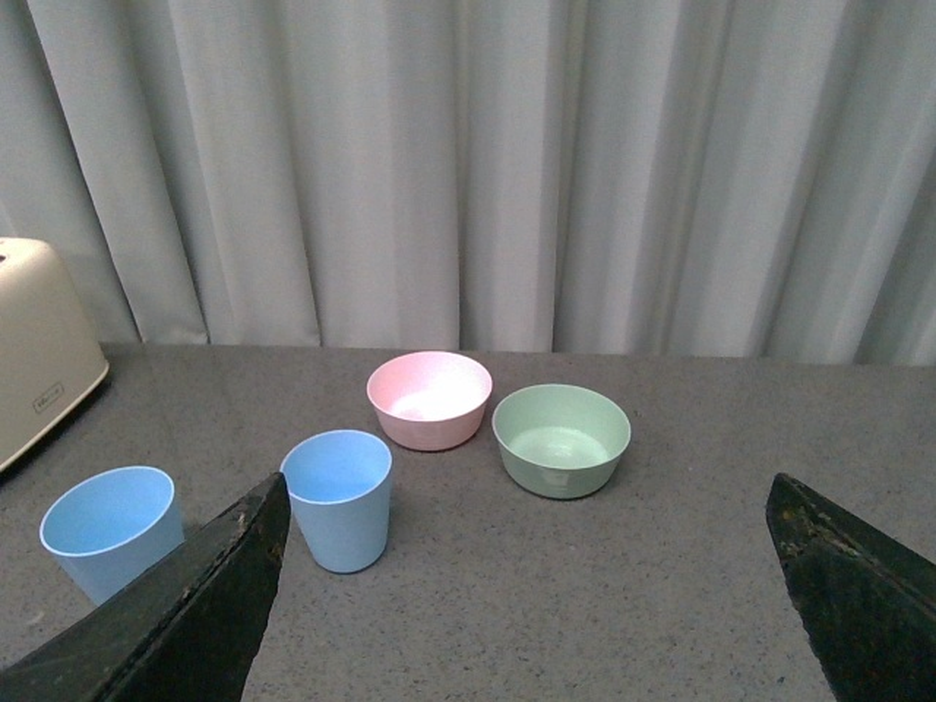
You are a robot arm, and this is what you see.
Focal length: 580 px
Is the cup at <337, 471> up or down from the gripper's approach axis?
down

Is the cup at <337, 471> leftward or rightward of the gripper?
left

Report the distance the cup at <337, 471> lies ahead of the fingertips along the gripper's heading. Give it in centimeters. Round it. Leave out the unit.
27

